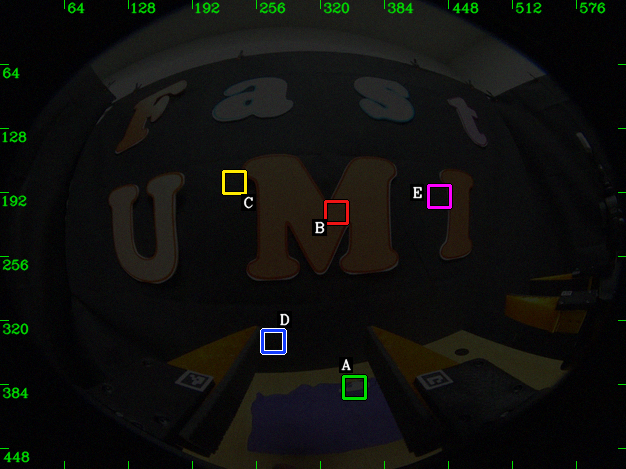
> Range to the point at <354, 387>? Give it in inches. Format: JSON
{"answer_in": 17.3}
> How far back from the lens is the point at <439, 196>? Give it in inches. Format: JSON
{"answer_in": 19.4}
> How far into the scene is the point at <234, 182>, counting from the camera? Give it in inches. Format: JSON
{"answer_in": 17.9}
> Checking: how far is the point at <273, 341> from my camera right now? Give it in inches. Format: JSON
{"answer_in": 19.1}
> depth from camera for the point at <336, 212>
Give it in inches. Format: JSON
{"answer_in": 18.4}
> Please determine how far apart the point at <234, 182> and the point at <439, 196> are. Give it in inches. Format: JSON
{"answer_in": 21.0}
